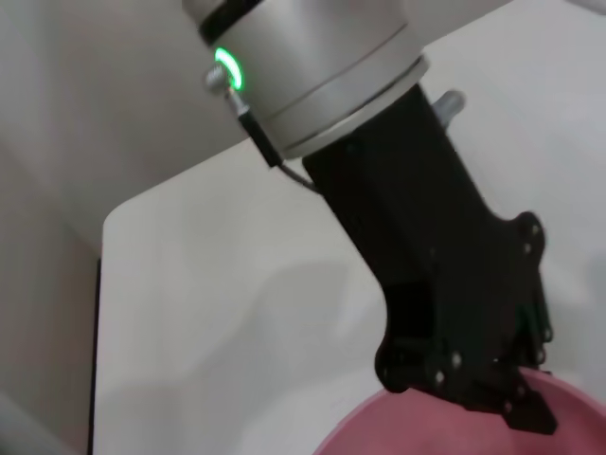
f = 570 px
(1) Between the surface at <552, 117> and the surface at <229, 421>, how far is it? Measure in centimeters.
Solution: 36.6
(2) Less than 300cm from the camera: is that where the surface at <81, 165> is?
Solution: Yes.
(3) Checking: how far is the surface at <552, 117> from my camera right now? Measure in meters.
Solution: 0.501
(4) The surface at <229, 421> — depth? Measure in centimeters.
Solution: 41.3
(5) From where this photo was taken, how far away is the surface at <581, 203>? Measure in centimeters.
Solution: 42.7
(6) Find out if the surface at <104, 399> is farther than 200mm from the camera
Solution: Yes.
